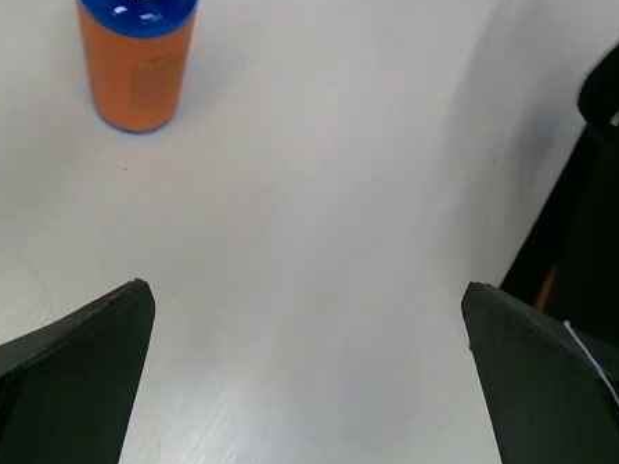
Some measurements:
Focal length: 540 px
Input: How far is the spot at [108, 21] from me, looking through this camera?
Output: It's 23.8 centimeters away.
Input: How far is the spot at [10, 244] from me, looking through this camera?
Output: It's 32.3 centimeters away.
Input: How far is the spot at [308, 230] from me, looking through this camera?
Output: It's 38.1 centimeters away.
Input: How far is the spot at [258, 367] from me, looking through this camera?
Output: It's 35.0 centimeters away.
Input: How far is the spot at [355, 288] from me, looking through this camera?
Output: It's 38.2 centimeters away.
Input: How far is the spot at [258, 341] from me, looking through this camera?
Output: It's 35.4 centimeters away.
